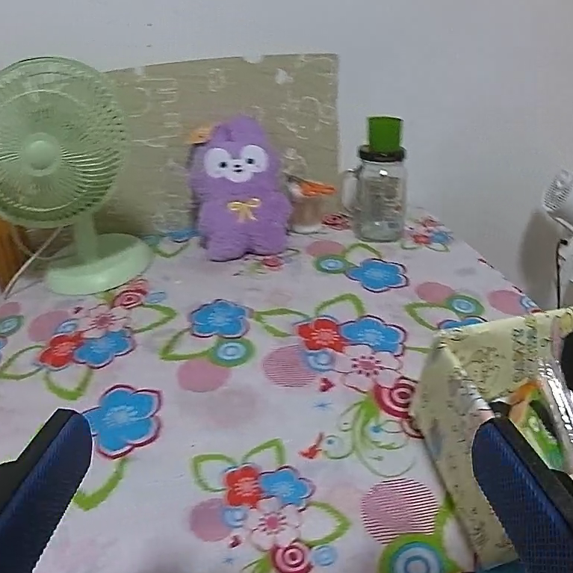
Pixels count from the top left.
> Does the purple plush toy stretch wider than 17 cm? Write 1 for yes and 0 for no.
0
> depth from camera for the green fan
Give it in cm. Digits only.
45.0
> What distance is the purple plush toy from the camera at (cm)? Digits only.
64.3
